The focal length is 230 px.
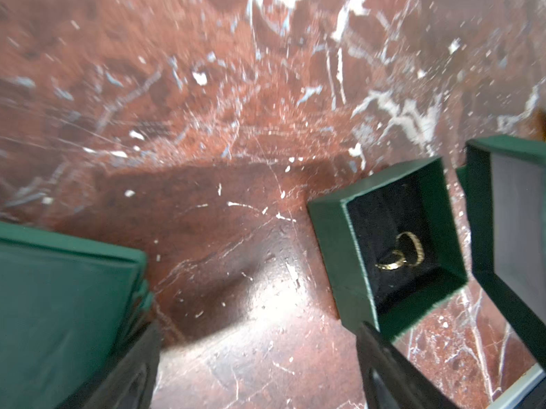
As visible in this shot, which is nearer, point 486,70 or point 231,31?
point 231,31

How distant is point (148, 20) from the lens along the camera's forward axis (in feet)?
0.353

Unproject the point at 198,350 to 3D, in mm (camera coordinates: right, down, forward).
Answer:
(-39, 71, 119)

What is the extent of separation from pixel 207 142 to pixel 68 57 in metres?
0.066

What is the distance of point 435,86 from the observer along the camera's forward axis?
197mm

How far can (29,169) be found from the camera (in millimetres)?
90

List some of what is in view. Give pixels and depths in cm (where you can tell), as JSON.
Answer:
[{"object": "box", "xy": [335, 249], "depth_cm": 13.6}, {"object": "tabletop", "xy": [217, 105], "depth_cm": 12.2}, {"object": "rings", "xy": [401, 256]}]

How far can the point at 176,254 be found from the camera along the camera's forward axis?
4.49 inches

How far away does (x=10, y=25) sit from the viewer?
0.284 ft

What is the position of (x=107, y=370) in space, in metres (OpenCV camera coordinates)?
(-0.049, 0.046, 0.066)

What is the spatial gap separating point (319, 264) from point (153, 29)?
15.1cm

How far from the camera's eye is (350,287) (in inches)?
5.31

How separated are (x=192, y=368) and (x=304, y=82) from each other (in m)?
0.164

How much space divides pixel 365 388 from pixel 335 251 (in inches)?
2.43

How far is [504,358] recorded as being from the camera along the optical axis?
0.800 ft

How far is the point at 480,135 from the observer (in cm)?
22.5

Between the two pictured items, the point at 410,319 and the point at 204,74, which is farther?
the point at 410,319

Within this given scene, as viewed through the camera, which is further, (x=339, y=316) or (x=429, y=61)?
(x=429, y=61)
